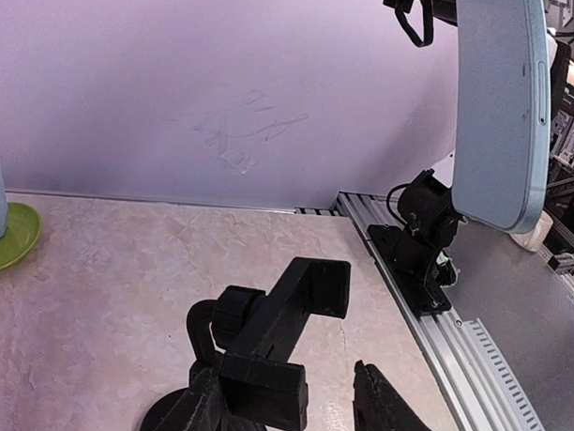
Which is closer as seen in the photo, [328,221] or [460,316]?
[460,316]

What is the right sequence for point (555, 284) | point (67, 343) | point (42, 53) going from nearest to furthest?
1. point (67, 343)
2. point (42, 53)
3. point (555, 284)

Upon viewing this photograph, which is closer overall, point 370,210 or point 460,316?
point 460,316

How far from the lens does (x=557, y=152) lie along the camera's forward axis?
8.166 ft

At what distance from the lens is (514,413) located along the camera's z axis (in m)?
0.293

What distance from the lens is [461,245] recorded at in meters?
0.601

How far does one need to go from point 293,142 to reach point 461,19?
0.469 metres

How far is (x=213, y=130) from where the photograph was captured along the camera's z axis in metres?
0.539

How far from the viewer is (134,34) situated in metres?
0.416

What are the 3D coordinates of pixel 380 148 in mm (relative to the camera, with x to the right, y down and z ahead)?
(185, -132, 631)

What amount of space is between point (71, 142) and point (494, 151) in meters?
0.599

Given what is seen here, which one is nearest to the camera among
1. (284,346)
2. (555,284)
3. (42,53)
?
(284,346)

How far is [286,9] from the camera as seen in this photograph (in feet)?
1.466

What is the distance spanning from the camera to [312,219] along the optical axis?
0.565 metres

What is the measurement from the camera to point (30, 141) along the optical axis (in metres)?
0.457

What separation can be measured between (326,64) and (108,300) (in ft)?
1.563

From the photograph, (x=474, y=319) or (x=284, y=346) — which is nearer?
(x=284, y=346)

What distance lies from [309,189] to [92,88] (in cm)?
44.1

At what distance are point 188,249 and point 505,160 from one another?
15.93 inches

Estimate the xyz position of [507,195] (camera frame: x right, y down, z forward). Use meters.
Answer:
(0.068, -0.006, 0.087)

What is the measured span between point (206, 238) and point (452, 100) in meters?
0.546

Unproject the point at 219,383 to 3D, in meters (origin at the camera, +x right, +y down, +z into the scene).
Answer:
(-0.019, 0.048, 0.085)

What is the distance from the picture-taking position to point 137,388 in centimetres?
25.7
